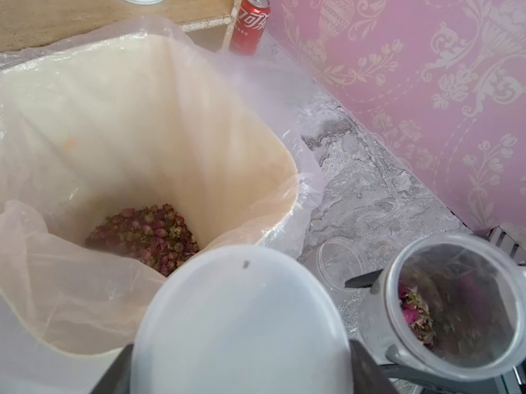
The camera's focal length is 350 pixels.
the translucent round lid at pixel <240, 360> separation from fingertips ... 15 millimeters.
